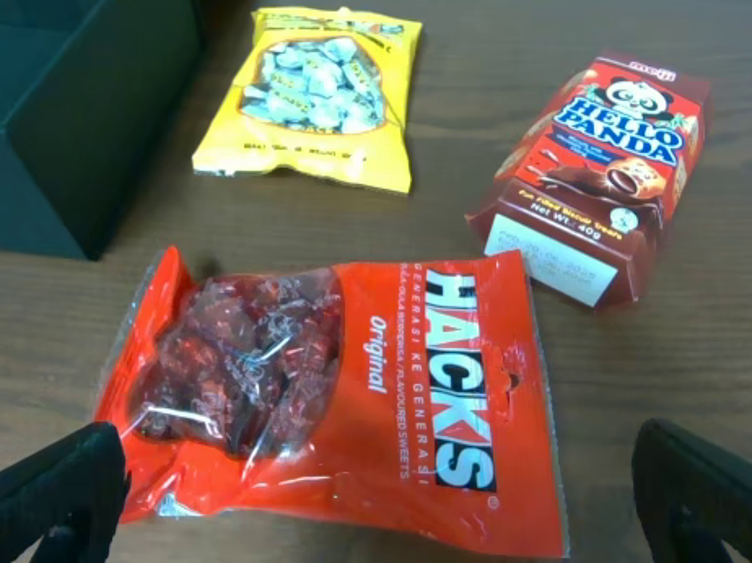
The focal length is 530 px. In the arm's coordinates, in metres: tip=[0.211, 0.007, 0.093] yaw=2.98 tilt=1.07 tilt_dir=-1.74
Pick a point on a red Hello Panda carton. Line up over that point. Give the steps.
Red Hello Panda carton: at (596, 171)
Going straight down, the gripper lands at: (364, 556)
Error right in the image: about 0.099 m
Error up in the image: about 0.146 m
Image right, in the arm's axes = (cos(yaw), sin(yaw)) = (cos(2.98), sin(2.98)) = (-0.987, 0.161)
Image up, in the arm's axes = (-sin(yaw), cos(yaw)) = (-0.161, -0.987)
Move = error right * image right + error up * image up = 0.099 * (-0.987, 0.161) + 0.146 * (-0.161, -0.987) = (-0.121, -0.128) m
New position = tip + move = (0.211, 0.007) + (-0.121, -0.128) = (0.090, -0.121) m
Length of the move = sqrt((-0.121)^2 + (-0.128)^2) = 0.176 m
Lined up to begin with (within 0.02 m)? 0.176 >= 0.02, so no
